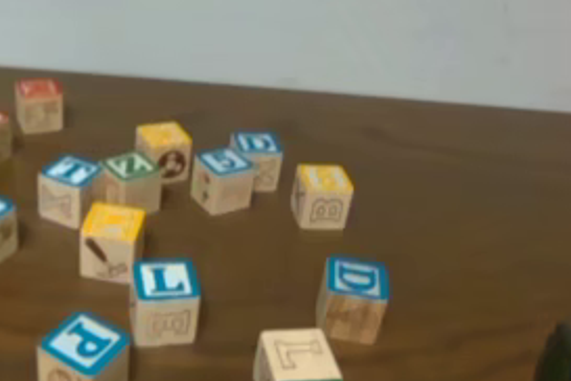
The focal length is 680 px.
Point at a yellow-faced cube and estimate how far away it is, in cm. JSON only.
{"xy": [111, 231], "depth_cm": 36.3}
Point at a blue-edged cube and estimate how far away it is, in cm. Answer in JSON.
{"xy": [162, 300], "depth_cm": 31.8}
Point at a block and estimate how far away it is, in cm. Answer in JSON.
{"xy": [82, 354], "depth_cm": 28.2}
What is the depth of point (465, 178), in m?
0.509
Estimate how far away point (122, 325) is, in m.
0.346
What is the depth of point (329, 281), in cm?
34.1
